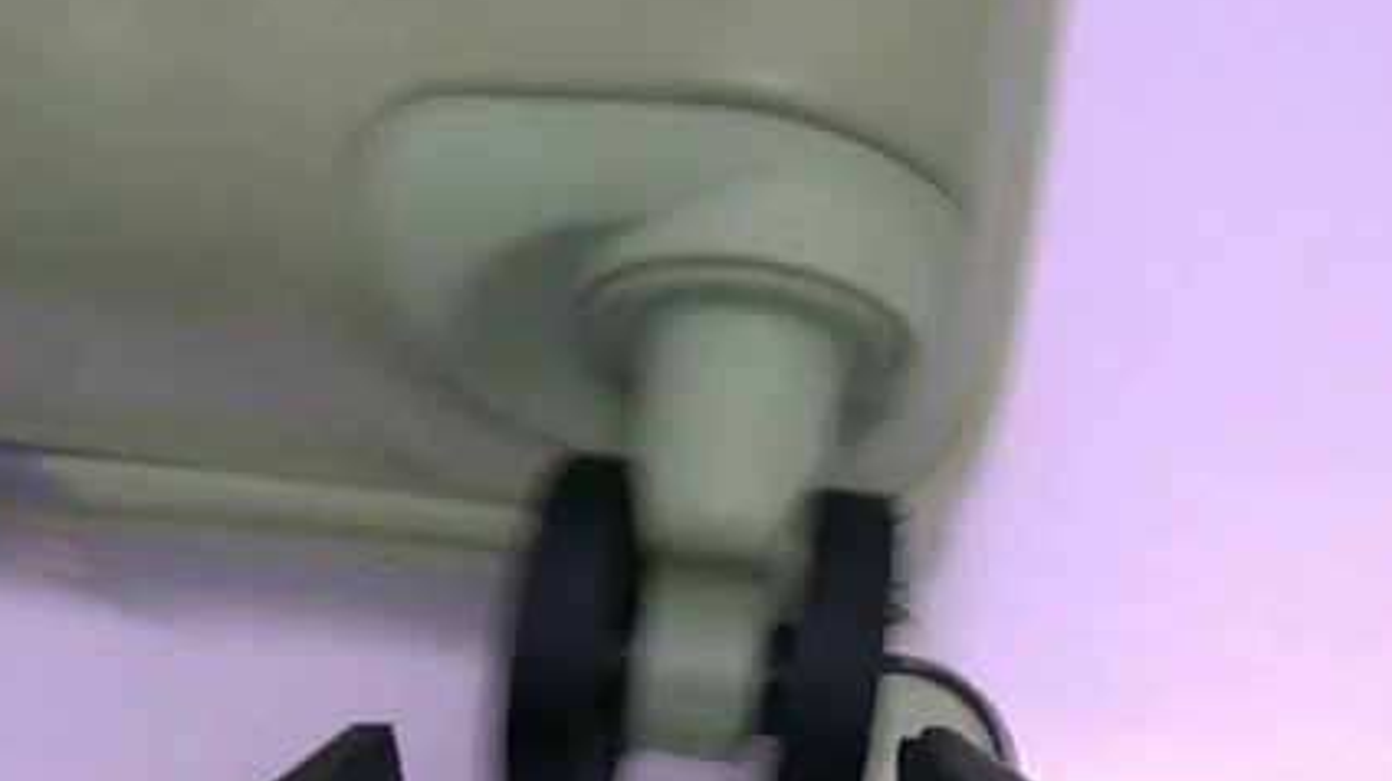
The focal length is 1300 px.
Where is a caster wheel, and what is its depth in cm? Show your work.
Location: (576, 585)
Opposite edges: (511, 647), (625, 657)
Size in pixels = sqrt((625 - 511)^2 + (657 - 647)^2) = 114 px
Actual size ≈ 1.5 cm
Depth = focal length * actual size / size in pixels = 1300 * 1.5 / 114 = 17.1 cm
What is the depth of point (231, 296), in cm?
18.1
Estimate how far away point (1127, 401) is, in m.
0.370
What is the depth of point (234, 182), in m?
0.169
